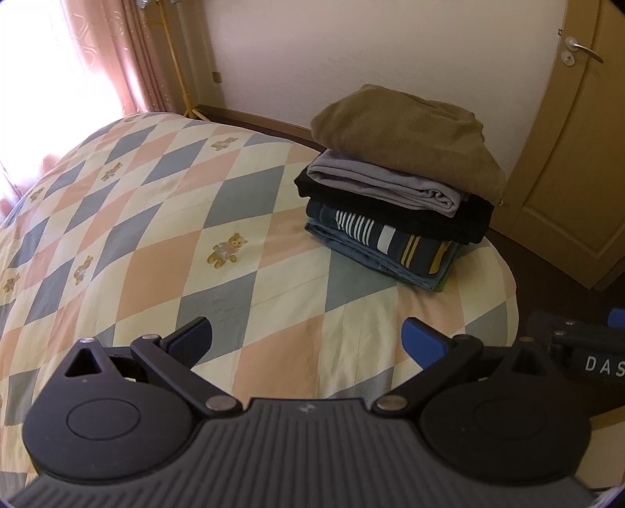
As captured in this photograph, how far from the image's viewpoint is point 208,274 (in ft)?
1.736

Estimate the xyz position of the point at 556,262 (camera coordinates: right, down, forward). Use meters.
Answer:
(1.252, 0.055, 1.079)

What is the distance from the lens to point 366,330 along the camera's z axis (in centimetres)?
45.2

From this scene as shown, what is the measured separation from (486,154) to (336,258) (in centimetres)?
31.2

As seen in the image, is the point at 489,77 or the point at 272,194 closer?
the point at 272,194

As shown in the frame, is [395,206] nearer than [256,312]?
Yes

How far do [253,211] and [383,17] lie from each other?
111.9 centimetres

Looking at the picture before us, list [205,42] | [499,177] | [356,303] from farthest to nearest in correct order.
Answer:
1. [205,42]
2. [356,303]
3. [499,177]

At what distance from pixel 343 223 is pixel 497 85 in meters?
1.071

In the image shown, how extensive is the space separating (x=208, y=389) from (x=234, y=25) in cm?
198.2

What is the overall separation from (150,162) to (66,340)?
1.793ft

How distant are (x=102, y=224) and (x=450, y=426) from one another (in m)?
0.796

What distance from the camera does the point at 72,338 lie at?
1.475 feet

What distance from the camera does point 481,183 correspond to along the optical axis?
28.3 centimetres

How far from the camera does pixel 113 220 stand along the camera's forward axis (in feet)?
1.992

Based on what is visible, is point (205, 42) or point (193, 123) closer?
point (193, 123)

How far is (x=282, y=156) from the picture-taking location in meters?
0.704

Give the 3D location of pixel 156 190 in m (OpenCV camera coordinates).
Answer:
(-0.376, -0.151, 0.651)

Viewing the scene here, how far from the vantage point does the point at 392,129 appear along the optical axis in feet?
1.116

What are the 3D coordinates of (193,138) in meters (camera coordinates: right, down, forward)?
(-0.351, -0.346, 0.808)

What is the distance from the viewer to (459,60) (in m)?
0.922

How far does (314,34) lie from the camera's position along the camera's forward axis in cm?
121.0

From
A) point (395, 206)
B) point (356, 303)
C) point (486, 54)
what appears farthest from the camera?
point (486, 54)
